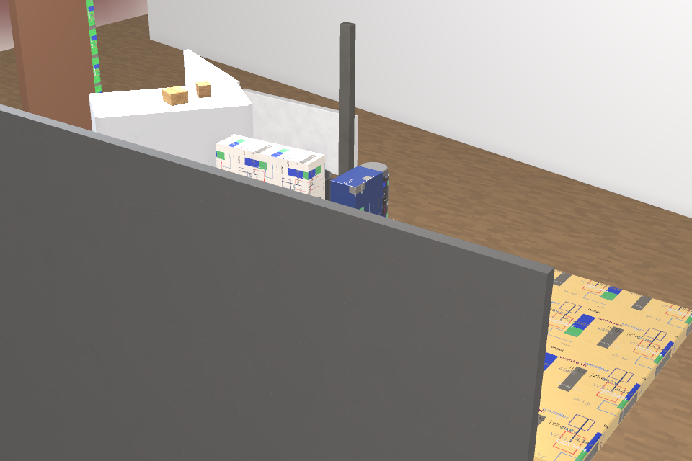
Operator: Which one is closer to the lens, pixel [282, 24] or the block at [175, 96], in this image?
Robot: block at [175, 96]
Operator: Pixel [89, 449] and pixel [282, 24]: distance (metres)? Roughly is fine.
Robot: 4.6
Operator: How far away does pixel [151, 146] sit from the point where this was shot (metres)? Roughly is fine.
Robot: 1.9
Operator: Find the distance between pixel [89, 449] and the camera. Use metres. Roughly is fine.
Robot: 1.8
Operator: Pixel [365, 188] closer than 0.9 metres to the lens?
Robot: no
